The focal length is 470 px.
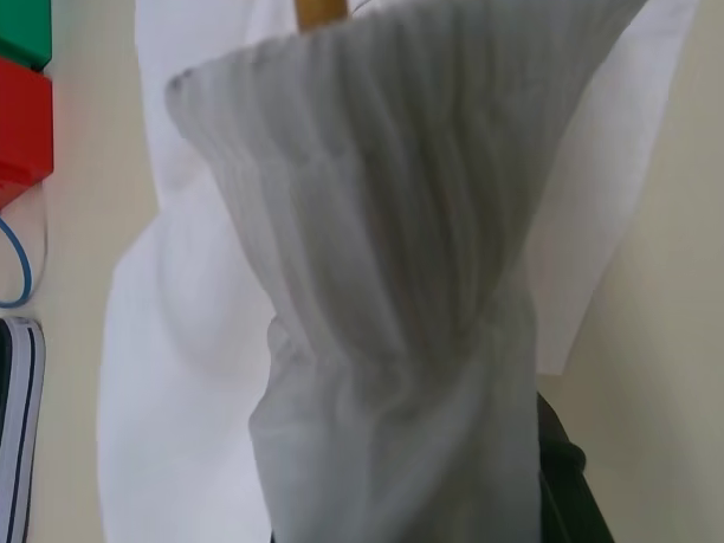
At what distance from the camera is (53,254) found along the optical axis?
40.6 cm

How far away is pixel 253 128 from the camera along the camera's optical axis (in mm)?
77

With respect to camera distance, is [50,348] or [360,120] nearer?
[360,120]

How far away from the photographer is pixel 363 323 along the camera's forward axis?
2.83 inches

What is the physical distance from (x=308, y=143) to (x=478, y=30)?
0.032 meters

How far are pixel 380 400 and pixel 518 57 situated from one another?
59 millimetres

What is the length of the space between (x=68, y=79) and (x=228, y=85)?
0.457 meters

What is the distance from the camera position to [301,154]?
0.238 feet

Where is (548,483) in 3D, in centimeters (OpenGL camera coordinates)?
(2.6, -2.9, -6.4)

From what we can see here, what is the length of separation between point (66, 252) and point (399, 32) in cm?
41.4

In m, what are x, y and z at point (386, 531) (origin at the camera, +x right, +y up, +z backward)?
(0.003, -0.034, -0.060)

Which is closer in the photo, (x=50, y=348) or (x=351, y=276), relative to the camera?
(x=351, y=276)

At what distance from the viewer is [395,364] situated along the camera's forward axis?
2.79 inches

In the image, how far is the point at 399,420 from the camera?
0.219ft

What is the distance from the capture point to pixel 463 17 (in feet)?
0.231

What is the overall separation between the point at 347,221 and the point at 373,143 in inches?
0.48

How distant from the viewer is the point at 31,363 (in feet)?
1.256

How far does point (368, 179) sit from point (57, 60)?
517 millimetres

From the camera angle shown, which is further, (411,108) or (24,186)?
(24,186)

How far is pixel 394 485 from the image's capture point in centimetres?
6.2

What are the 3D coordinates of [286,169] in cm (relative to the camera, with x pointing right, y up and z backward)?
(-1.2, 1.6, -7.5)
